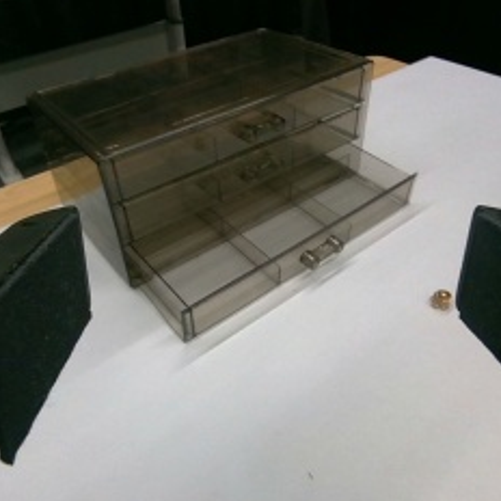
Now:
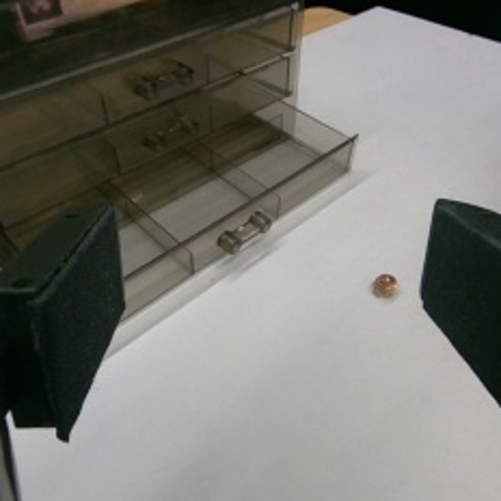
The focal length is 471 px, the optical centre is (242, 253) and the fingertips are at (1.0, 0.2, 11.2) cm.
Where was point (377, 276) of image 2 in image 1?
[435, 291]
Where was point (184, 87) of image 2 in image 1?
[276, 133]
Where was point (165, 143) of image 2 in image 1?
[258, 177]
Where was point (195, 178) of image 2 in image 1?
[275, 206]
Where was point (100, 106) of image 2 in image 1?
[213, 148]
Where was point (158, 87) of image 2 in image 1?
[258, 133]
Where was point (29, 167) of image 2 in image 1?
[158, 194]
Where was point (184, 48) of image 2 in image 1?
[278, 102]
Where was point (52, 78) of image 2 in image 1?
[183, 126]
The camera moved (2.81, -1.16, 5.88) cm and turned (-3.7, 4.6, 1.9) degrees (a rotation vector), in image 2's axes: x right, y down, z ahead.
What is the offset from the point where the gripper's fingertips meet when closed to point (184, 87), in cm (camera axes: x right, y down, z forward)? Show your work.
Match in image 1: (276, 133)
Lens distortion: small
With the camera's turn undone = (276, 133) rotated by (3.7, -4.6, -1.9) degrees = (234, 100)
Shift in x = 234 - 184 = 50 px
Pixels from centre = 234 - 242 = -8 px
Depth = (focal length * move right - pixels from centre * move ahead) / shift = (471 * 2.81 - (-8) * 5.88) / 50 = (1323.51 - (-47.04)) / 50 = 1370.55 / 50 = 27.4 cm
Right of the camera = (x - centre x) * depth / focal length = (184 - 242) * 27.4 / 471 = -3.4 cm
Down from the camera = (y - centre y) * depth / focal length = (87 - 253) * 27.4 / 471 = -9.7 cm
Offset = (right, down, depth) - fingertips = (-3.4, -9.7, 27.4) - (1.0, 0.2, 11.2) = (-4.4, -9.9, 16.2) cm
Between the fingers? no
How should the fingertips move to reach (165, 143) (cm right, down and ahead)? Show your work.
Match in image 1: (258, 177)
Lens distortion: small
With the camera's turn undone = (258, 177) rotated by (3.7, -4.6, -1.9) degrees = (217, 145)
Shift in x = 217 - 165 = 52 px
Pixels from centre = 217 - 242 = -25 px
Depth = (focal length * move right - pixels from centre * move ahead) / shift = (471 * 2.81 - (-25) * 5.88) / 52 = (1323.51 - (-147)) / 52 = 1470.51 / 52 = 28.3 cm
Right of the camera = (x - centre x) * depth / focal length = (165 - 242) * 28.3 / 471 = -4.6 cm
Down from the camera = (y - centre y) * depth / focal length = (143 - 253) * 28.3 / 471 = -6.6 cm
Offset = (right, down, depth) - fingertips = (-4.6, -6.6, 28.3) - (1.0, 0.2, 11.2) = (-5.6, -6.8, 17.1) cm
Between the fingers? no
